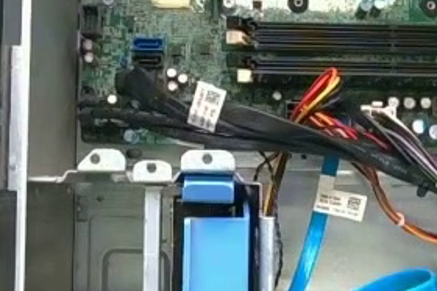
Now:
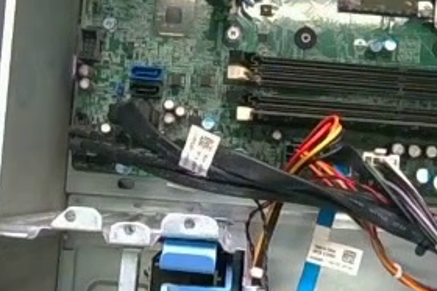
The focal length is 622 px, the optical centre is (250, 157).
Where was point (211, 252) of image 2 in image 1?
[229, 184]
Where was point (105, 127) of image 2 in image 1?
[111, 98]
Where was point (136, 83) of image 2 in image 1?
[138, 55]
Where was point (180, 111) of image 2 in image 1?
[182, 79]
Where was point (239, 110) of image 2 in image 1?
[240, 73]
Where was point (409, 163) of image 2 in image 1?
[405, 115]
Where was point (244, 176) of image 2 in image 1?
[250, 128]
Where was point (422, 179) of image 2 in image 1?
[418, 129]
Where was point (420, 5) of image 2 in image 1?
out of view
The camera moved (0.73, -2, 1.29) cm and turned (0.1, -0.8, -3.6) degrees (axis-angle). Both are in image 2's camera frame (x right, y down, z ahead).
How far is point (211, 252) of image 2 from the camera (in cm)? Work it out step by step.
Match in image 1: (229, 184)
Lens distortion: small
With the camera's turn undone = (229, 184) rotated by (-0.1, 0.8, 3.6) degrees = (236, 184)
Parallax in y = 184 - 252 = -68 px
Pixels from centre = 184 - 157 = 27 px
Depth = (focal length * move down - pixels from centre * move ahead) / parallax = (622 * (-2) - 27 * 1.29) / (-68) = (-1244 - 34.83) / (-68) = -1278.83 / (-68) = 18.8 cm
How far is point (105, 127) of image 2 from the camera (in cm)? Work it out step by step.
Match in image 1: (111, 98)
Lens distortion: small
With the camera's turn undone = (111, 98) rotated by (-0.1, 0.8, 3.6) degrees = (124, 91)
Parallax in y = 91 - 127 = -36 px
Pixels from centre = 91 - 157 = -66 px
Depth = (focal length * move down - pixels from centre * move ahead) / parallax = (622 * (-2) - (-66) * 1.29) / (-36) = (-1244 - (-85.14)) / (-36) = -1158.86 / (-36) = 32.2 cm
